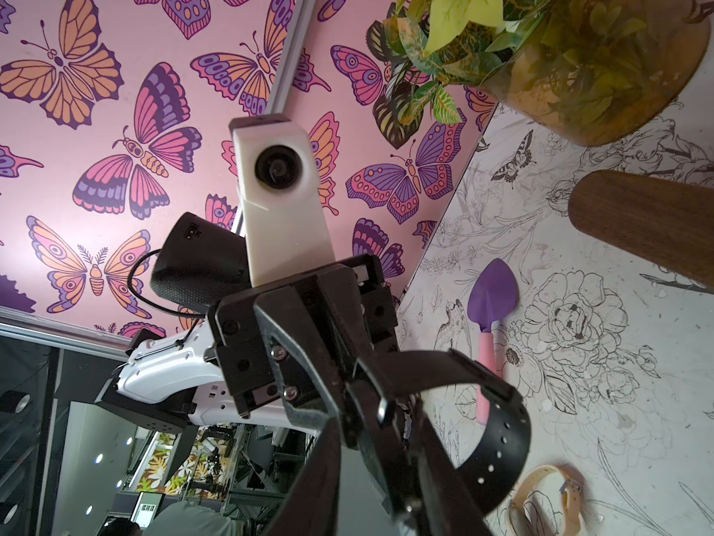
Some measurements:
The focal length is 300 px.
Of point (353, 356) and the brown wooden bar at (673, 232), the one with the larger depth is the brown wooden bar at (673, 232).
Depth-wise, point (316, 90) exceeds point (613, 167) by 0.28 meters.
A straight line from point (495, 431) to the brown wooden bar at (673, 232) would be 0.18 meters long.
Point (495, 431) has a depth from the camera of 0.10 meters.
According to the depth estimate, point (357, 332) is 0.12 meters from the camera.
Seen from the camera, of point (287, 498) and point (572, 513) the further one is point (572, 513).
